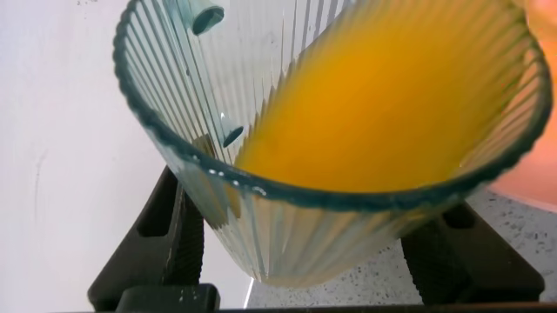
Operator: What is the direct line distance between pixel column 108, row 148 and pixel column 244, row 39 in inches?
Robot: 8.2
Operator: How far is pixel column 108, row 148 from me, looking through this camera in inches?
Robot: 10.3
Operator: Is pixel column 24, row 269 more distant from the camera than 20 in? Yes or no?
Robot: No.
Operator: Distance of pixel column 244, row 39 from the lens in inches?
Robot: 4.5
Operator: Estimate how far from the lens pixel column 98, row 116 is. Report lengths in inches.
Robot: 9.9
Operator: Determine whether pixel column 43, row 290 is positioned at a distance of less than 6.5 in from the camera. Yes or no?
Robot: No.
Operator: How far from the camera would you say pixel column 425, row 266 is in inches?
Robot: 3.1
